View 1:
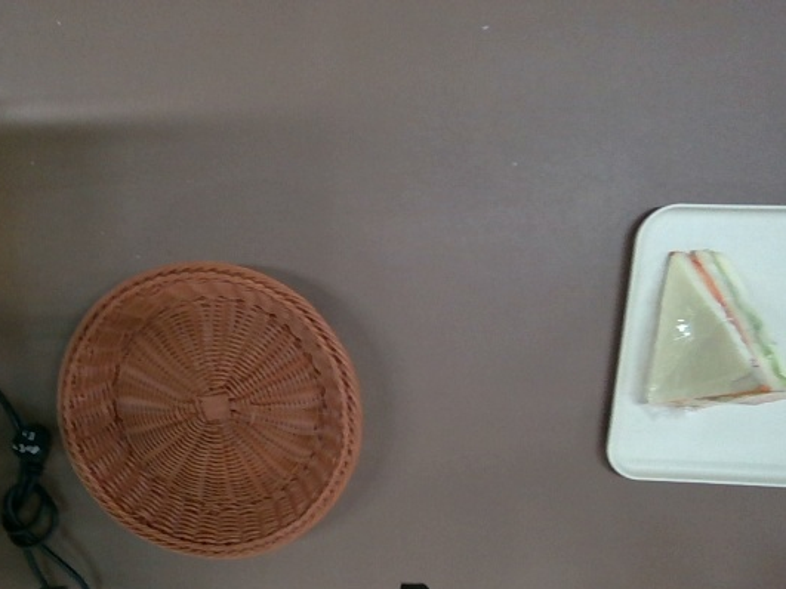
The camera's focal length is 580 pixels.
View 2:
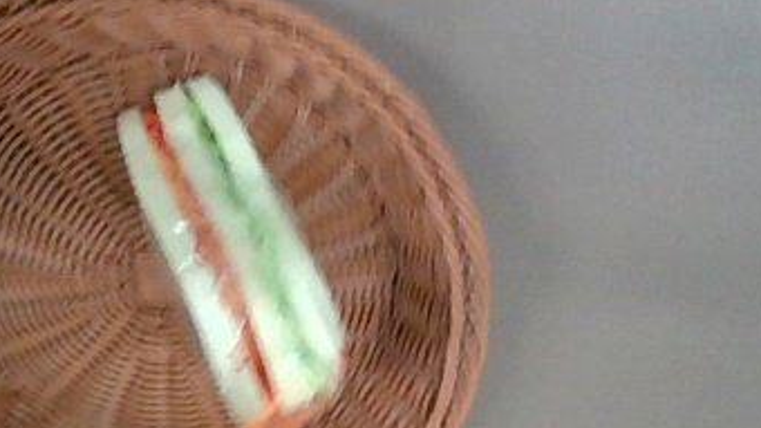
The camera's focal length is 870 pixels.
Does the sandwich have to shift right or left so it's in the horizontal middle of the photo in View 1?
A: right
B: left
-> B
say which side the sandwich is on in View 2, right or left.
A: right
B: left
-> B
